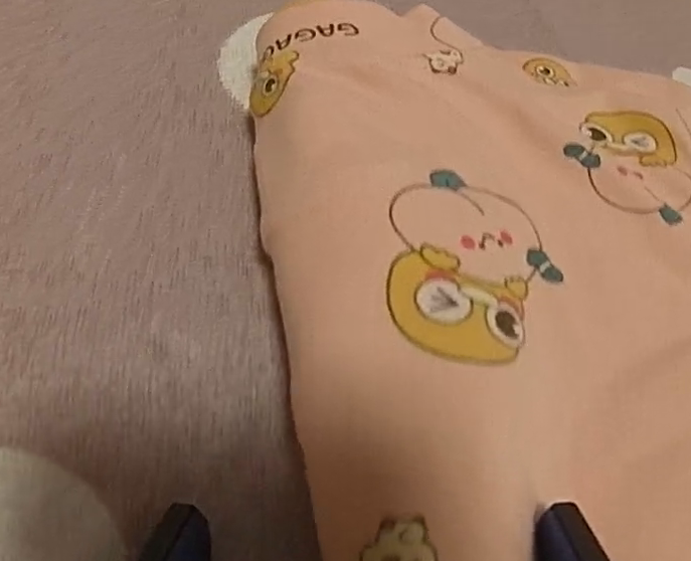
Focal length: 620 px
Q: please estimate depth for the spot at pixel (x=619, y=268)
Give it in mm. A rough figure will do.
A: 151 mm.
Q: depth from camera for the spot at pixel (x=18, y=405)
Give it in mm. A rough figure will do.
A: 130 mm.
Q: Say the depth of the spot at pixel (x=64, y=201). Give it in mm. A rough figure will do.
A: 160 mm.
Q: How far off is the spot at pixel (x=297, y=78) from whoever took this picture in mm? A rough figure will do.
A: 168 mm.
